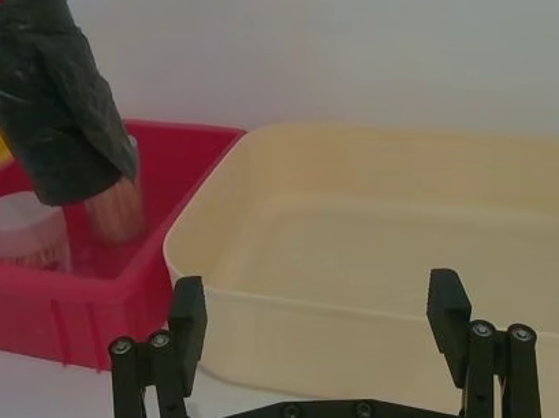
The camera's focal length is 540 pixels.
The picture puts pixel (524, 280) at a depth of 39.5 centimetres.
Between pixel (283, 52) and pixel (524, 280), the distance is 28.1 centimetres.
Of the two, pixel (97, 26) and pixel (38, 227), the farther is pixel (97, 26).
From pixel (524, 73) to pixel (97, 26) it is 39.8 centimetres.
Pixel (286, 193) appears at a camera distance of 48.2 centimetres.
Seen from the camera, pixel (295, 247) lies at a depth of 43.1 centimetres.
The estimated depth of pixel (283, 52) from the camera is 48.7 centimetres.
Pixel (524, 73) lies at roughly 45.2 centimetres from the camera.
